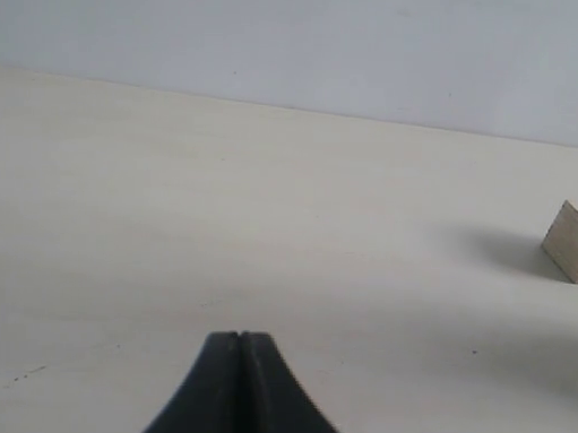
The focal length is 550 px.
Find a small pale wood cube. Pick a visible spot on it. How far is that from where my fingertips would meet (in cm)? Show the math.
Where the fingertips would meet: pixel (246, 374), depth ~ 12.0 cm
Small pale wood cube: pixel (574, 240), depth ~ 45.5 cm
Ahead = object depth - fingertip depth = 45.5 - 12.0 = 33.5 cm
Right of the fingertips ~ 26.9 cm
Down from the fingertips ~ -2.0 cm
Straight-line distance = sqrt(ahead**2 + right**2 + down**2) = sqrt(33.5**2 + 26.9**2 + (-2.0)**2) = 43.0 cm
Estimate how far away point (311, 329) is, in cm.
37.5
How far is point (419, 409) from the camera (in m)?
0.332
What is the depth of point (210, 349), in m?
0.106
